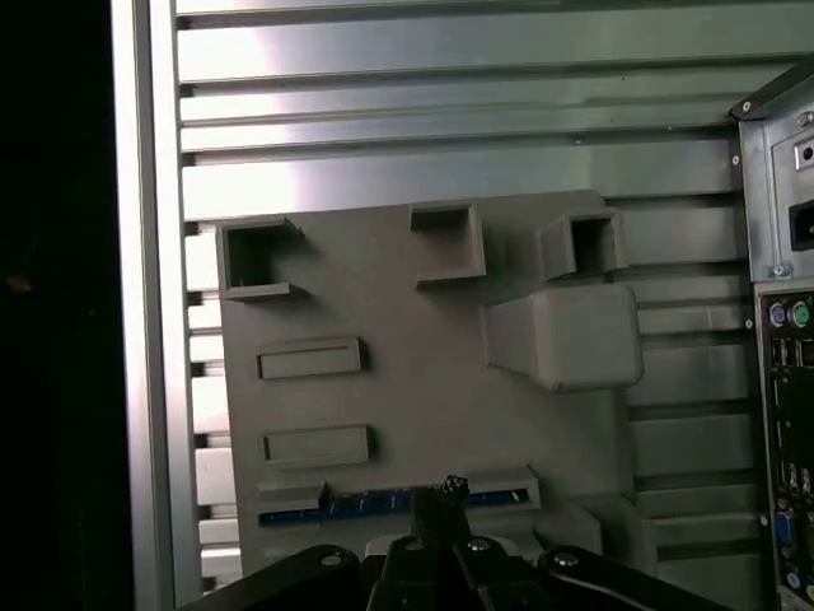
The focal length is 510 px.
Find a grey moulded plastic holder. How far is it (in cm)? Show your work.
Location: (249, 245)
Opposite edges: (259, 218), (265, 300)
Size in the image = √((265 − 259)² + (300 − 218)²) = 82 px
True size ≈ 3.9 cm
Distance from the camera = focal length × true size ÷ size in the image = 510 × 3.9 ÷ 82 = 24.3 cm
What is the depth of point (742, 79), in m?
0.289
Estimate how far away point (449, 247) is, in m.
0.275
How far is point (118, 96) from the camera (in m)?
0.284
